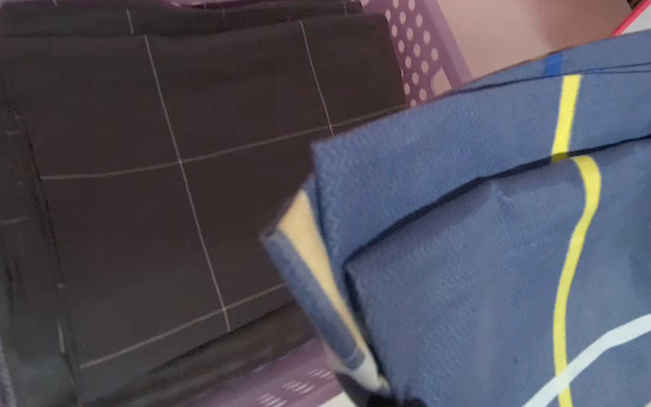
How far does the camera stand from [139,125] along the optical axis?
25.6cm

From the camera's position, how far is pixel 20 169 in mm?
231

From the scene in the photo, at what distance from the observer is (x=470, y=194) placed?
0.363 ft

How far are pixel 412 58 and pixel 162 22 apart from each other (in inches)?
7.02

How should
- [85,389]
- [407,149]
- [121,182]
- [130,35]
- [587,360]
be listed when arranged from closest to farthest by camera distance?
[407,149] < [587,360] < [85,389] < [121,182] < [130,35]

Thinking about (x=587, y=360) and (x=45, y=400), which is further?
(x=45, y=400)

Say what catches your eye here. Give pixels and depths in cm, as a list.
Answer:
- dark grid-lined folded cloth (167, 180): 25.3 cm

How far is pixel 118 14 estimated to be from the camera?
267 millimetres

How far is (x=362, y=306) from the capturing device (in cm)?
9.0

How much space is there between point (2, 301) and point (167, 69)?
13.7 cm

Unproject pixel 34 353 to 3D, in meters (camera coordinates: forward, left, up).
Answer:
(0.218, 0.129, -0.063)

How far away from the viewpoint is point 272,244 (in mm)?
85

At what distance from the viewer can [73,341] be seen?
0.22 metres

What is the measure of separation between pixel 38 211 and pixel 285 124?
0.13 meters

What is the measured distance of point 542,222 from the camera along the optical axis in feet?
0.41

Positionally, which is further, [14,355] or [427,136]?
[14,355]

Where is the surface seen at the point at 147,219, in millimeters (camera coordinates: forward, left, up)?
(243, 92, -7)

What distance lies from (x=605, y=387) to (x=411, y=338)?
142 millimetres
